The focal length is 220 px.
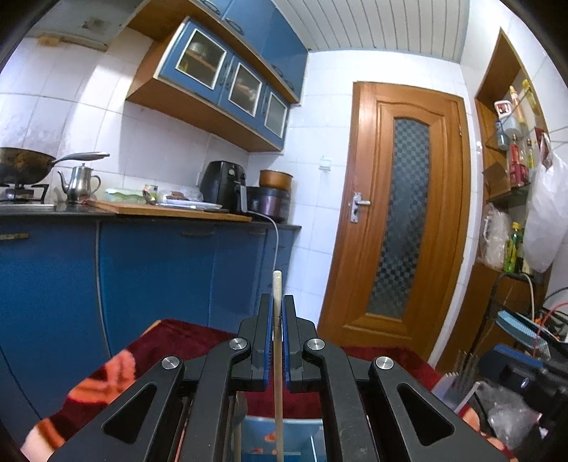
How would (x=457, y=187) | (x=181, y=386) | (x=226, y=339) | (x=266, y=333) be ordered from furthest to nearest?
(x=457, y=187) > (x=226, y=339) > (x=266, y=333) > (x=181, y=386)

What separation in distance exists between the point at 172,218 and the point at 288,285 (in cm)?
109.1

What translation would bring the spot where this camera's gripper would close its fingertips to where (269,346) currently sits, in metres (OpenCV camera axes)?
(-0.004, 0.008, -0.046)

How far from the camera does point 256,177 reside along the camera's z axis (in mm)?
1651

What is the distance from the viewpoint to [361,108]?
1.179 m

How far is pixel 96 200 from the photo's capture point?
567mm

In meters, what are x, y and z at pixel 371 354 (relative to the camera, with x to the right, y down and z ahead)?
(0.187, 0.225, 0.377)

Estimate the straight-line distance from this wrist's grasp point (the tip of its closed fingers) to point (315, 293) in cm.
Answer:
140.1

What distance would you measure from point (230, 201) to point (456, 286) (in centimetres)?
145.1

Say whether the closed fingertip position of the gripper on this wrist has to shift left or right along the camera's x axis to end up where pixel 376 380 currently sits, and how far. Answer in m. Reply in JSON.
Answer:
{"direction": "right", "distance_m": 0.033}

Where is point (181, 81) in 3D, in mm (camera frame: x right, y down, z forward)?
(-411, -677, 665)

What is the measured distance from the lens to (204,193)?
3.605 ft

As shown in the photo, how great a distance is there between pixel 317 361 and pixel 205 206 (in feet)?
2.923

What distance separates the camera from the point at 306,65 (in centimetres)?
139.8

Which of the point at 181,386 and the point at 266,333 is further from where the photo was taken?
the point at 266,333

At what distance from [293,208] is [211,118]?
2.697 feet

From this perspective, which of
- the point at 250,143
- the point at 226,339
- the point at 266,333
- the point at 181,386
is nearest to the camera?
the point at 181,386

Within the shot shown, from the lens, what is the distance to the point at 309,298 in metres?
1.499

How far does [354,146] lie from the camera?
49.00 inches

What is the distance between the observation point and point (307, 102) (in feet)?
4.674

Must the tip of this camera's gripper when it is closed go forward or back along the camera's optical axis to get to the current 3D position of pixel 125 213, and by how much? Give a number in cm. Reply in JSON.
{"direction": "forward", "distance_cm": 31.1}

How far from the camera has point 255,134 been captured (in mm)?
1234

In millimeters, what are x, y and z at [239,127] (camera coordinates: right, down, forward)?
(-230, -668, 1127)

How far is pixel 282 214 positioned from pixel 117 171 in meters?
1.002

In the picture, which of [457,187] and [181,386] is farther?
[457,187]

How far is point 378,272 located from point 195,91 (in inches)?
54.10
